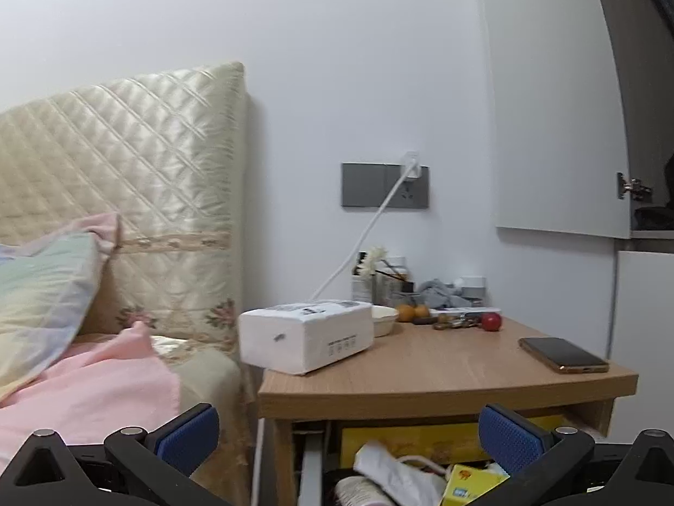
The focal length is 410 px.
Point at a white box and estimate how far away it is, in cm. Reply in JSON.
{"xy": [307, 335], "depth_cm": 38.1}
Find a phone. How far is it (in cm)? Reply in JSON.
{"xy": [564, 354], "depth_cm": 43.3}
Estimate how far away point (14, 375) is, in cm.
32.1
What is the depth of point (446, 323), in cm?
64.0
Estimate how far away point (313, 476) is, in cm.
33.8
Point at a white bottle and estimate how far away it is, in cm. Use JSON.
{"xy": [361, 496], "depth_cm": 34.6}
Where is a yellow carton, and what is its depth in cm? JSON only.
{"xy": [466, 488], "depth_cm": 32.6}
